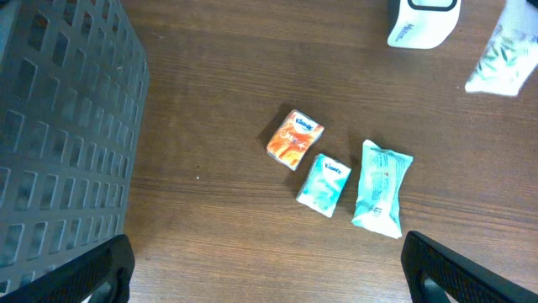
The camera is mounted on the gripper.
Tell me the actual length of the small orange box at (298, 134). Tell me briefly.
=> My estimate is 7.7 centimeters.
How wide is the small orange box at (298, 134) from the gripper's point of view? Tell me briefly.
=> Probably around 5.0 centimeters.
